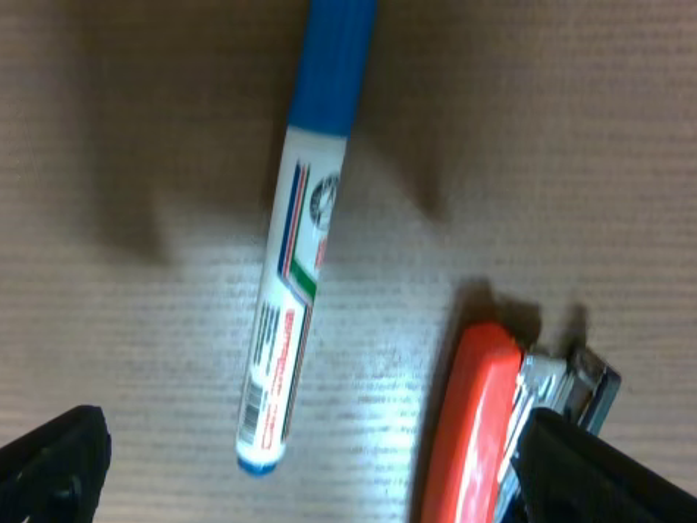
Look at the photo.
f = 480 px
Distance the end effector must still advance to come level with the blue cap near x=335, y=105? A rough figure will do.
approximately 0.04m
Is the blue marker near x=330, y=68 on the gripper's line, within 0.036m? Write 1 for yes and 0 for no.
0
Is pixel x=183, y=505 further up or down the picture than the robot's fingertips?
down
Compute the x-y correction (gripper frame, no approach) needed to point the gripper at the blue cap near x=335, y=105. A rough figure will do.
0.01m right, then 0.06m up
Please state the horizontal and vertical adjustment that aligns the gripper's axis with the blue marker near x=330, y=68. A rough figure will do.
0.01m right, then 0.06m up
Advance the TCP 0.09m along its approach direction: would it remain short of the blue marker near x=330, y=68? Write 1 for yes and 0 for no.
0
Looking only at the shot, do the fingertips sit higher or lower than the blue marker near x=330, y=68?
lower
